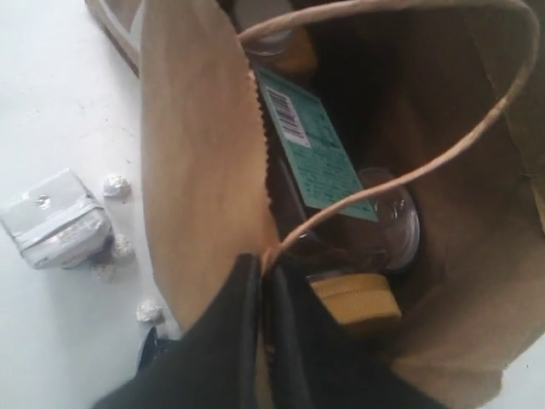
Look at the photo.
Looking at this photo, what's the depth of point (92, 117)?
a) 15 in
b) 23 in
a) 15 in
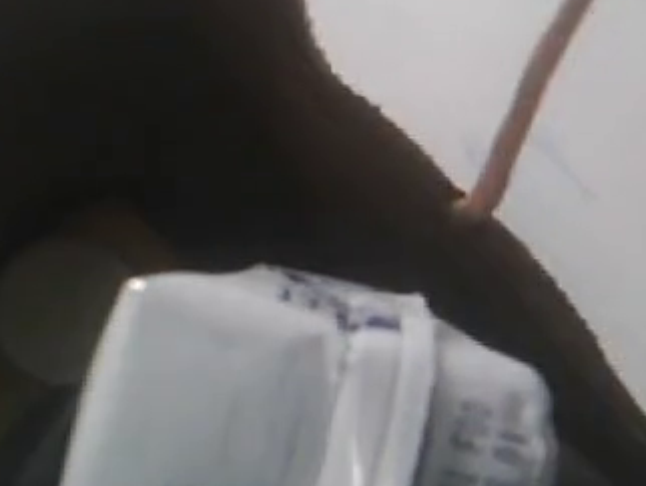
Looking at this photo, what's the depth of the small white carton at (265, 454) in inches?
4 in
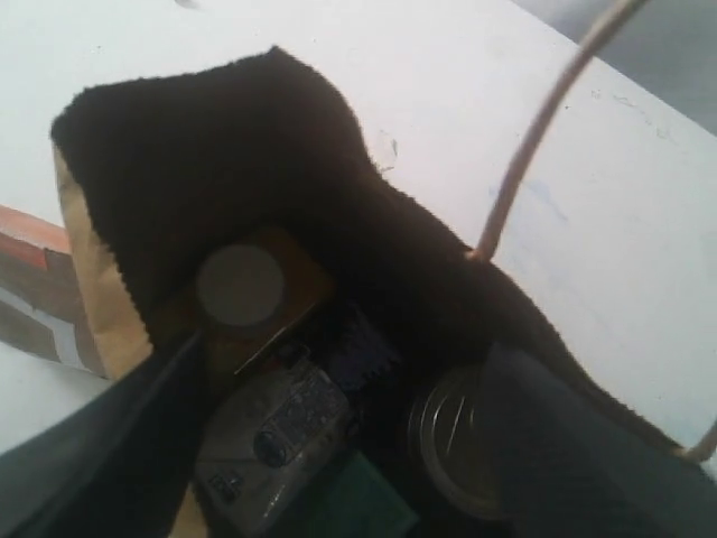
Looking at this photo, what's the depth of the bag at (95, 281)?
a) 3 in
b) 5 in
b) 5 in
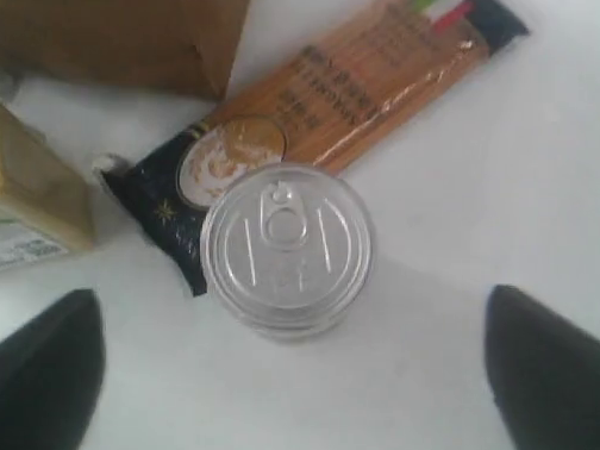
Looking at this photo, what's the depth of the metal-lidded jar at (286, 243)?
a) 5 in
b) 2 in
c) 10 in
c) 10 in
